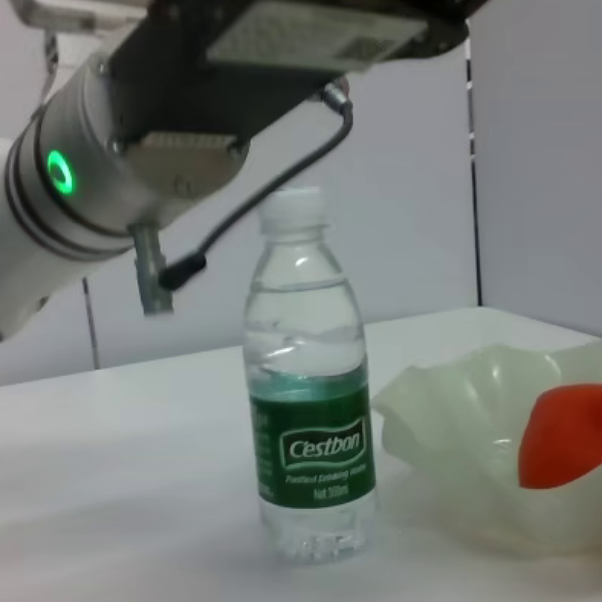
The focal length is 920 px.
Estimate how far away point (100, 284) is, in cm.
87.8
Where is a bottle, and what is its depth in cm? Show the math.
Pixel: (304, 329)
Endpoints: (288, 189), (325, 560)
Span in pixels = sqrt((325 - 288)**2 + (560 - 189)**2) = 373 px
Actual span ~ 17.6 cm
Distance from the camera = focal length * actual span / span in pixels = 920 * 17.6 / 373 = 43.4 cm
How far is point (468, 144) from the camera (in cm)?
96.9
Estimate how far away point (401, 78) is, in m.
0.932
